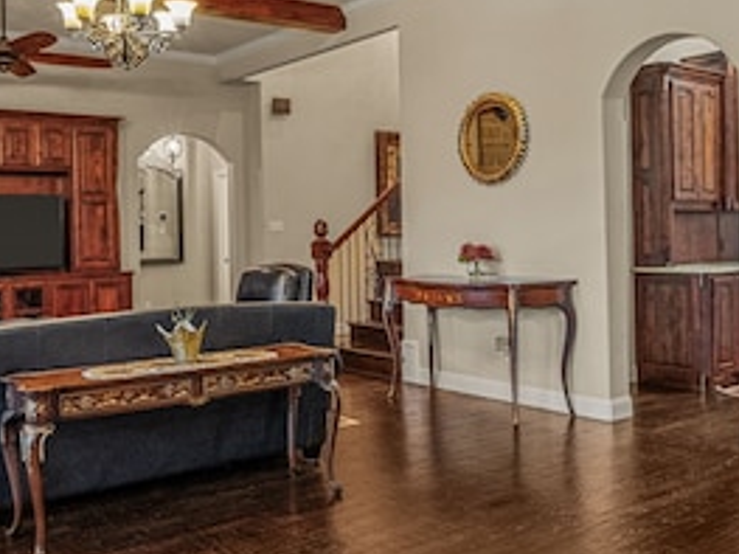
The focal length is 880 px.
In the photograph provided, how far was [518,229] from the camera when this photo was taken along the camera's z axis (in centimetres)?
584

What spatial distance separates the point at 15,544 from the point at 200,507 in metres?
0.76

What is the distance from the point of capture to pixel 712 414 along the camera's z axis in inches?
217

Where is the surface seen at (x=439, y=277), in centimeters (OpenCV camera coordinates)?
(49, -1, 621)

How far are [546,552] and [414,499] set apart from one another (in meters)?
0.79

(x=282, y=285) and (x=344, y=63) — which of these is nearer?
(x=282, y=285)

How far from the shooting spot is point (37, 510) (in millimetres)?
3222

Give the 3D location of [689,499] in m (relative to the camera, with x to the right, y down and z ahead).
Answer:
(1.38, 0.95, 3.87)

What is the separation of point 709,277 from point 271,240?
15.3ft

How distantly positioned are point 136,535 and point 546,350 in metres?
3.09

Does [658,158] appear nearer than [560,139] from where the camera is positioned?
No

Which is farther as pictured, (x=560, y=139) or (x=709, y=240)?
(x=709, y=240)

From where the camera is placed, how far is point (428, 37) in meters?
6.39

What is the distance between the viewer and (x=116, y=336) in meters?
3.79

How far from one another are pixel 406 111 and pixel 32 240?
12.1ft

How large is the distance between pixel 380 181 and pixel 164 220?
8.47 feet

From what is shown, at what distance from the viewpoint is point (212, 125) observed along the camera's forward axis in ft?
30.1

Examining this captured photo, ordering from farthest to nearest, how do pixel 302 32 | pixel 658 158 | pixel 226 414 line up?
pixel 302 32
pixel 658 158
pixel 226 414

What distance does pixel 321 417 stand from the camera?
15.3 ft

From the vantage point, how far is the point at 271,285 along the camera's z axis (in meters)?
6.04

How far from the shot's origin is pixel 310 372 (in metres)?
4.00

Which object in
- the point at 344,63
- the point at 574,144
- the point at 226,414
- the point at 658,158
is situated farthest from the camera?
the point at 344,63

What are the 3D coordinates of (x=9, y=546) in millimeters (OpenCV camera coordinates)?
(-1390, 1034, 3417)
